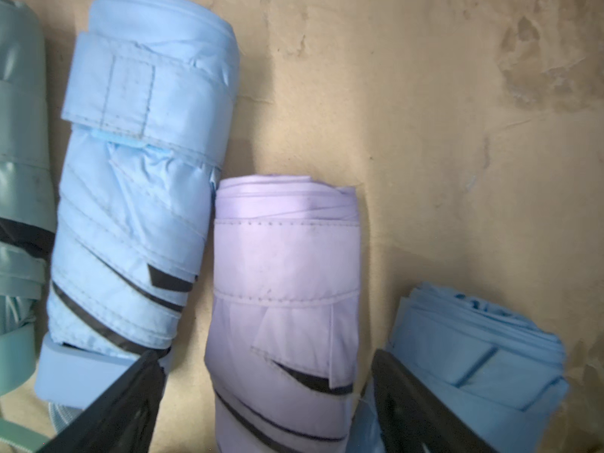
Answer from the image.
Seen from the wrist camera, the lilac umbrella located at x=285, y=297 sits off the gripper axis vertically, at 23 mm up.
Aligning the claw with the light blue umbrella located at x=141, y=188 in the tool frame takes 48 mm to the left and 57 mm up.
Moving straight along its axis, the tool tip reaches the level of the lilac umbrella located at x=285, y=297 after 11 mm.
